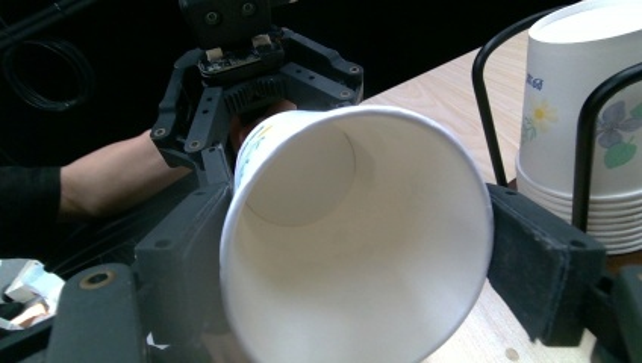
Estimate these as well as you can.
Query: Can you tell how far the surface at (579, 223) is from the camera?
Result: That's 16.3 cm.
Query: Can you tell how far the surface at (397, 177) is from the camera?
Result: That's 11.2 cm.
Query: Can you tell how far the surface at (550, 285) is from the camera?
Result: That's 6.5 cm.
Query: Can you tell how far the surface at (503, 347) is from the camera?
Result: That's 17.9 cm.
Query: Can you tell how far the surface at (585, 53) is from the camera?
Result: That's 13.7 cm.
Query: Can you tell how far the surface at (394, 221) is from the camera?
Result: That's 11.5 cm.
